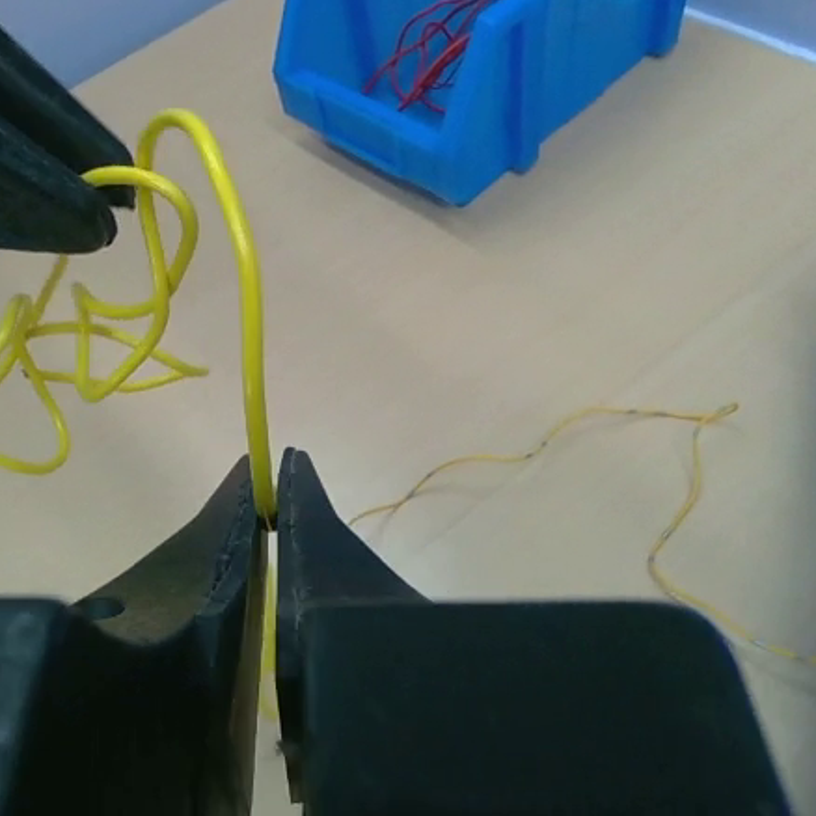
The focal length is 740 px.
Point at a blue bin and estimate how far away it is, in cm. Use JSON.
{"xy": [552, 43], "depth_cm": 38.8}
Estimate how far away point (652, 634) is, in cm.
3.3
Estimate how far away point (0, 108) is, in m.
0.128
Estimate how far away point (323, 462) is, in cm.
35.5
